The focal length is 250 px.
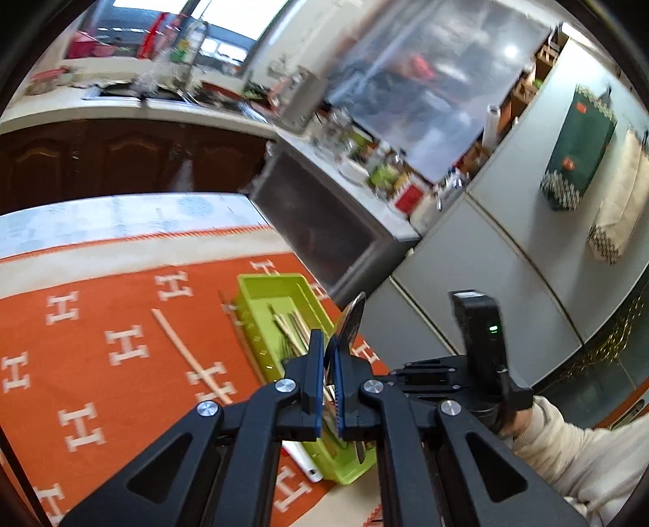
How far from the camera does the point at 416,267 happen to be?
655 millimetres

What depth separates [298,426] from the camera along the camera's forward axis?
0.064 meters

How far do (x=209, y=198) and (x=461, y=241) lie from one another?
2.024ft

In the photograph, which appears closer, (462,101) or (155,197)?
(155,197)

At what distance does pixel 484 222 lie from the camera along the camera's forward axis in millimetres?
518

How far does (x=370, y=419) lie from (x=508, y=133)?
0.737 metres

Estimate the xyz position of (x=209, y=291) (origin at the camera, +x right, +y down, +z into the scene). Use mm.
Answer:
(-165, 25, 335)

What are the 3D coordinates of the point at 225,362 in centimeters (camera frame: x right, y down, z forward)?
(-12.1, 10.8, 27.7)

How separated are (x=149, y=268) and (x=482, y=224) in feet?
2.279

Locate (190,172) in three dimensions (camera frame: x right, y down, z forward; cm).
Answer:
(-47.7, -36.6, 75.1)

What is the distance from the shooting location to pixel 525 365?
464 mm

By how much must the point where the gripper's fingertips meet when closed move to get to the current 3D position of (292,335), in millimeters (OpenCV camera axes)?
(-45, 54, 221)

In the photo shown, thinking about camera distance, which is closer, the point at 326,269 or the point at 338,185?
the point at 338,185

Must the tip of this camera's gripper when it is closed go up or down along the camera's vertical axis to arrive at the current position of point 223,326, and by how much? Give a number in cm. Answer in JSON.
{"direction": "down", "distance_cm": 3.5}

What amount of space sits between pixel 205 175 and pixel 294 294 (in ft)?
2.274

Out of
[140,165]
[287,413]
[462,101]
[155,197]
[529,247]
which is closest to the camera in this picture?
[287,413]

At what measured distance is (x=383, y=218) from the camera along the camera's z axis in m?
0.710

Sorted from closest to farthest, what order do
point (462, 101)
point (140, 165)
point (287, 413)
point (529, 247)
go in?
point (287, 413)
point (529, 247)
point (140, 165)
point (462, 101)

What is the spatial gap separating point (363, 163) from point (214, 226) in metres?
0.677

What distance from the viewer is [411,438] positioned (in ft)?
0.170

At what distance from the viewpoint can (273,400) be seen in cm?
6.9

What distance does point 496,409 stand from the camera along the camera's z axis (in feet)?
0.454

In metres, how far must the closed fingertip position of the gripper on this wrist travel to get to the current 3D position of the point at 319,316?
0.246

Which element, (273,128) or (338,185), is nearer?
(338,185)

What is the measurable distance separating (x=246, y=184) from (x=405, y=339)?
34.07 inches

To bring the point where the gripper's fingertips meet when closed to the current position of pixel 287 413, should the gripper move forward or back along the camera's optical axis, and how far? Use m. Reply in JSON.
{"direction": "back", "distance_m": 0.062}

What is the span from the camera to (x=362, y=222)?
2.385 ft
